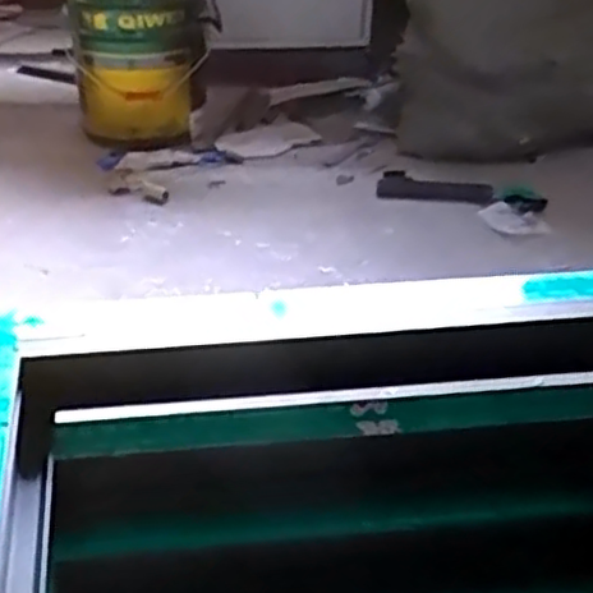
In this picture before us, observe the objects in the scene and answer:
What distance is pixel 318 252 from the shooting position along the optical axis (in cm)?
150.6

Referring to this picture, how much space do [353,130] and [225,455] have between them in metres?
1.439

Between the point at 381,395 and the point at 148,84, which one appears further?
the point at 148,84

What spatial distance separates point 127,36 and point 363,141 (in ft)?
1.793

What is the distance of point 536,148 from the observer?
5.919 ft

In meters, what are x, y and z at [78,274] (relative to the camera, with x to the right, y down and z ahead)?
(-0.353, -0.036, 1.391)

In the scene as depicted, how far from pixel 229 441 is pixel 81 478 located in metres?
0.122

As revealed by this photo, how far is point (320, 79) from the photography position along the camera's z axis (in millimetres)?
2128

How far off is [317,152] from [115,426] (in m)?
1.265

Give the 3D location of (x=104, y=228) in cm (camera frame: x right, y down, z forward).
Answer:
(-34.5, -12.2, 154.4)

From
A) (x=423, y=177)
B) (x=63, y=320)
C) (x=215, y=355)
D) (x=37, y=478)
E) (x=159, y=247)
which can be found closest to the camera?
(x=37, y=478)

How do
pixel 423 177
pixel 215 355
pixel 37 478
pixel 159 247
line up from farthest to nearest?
1. pixel 423 177
2. pixel 159 247
3. pixel 215 355
4. pixel 37 478

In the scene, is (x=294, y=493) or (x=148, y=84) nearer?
(x=294, y=493)

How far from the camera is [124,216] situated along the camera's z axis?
157.4 centimetres

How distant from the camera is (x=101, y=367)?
65.9 cm

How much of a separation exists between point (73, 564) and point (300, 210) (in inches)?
40.75

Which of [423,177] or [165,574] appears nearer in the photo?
[165,574]

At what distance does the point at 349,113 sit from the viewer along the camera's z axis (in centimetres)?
209.7

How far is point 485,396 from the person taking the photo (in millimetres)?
740

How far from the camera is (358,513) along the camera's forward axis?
69.5 cm

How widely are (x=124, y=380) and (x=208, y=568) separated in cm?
16.1

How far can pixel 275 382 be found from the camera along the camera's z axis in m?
0.711

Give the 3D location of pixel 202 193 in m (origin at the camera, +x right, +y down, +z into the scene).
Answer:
(-0.183, -0.198, 1.689)
